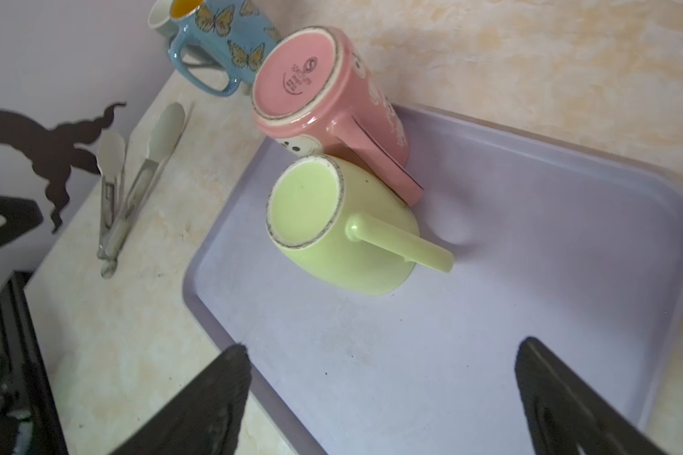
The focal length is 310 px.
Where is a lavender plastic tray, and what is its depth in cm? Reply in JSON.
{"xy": [383, 384], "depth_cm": 22.5}
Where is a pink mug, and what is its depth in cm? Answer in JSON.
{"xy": [323, 108], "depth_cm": 19.6}
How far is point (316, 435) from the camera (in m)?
0.231
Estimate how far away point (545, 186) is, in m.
0.228
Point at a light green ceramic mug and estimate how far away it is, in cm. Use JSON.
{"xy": [341, 224], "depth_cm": 17.6}
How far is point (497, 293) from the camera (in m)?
0.216
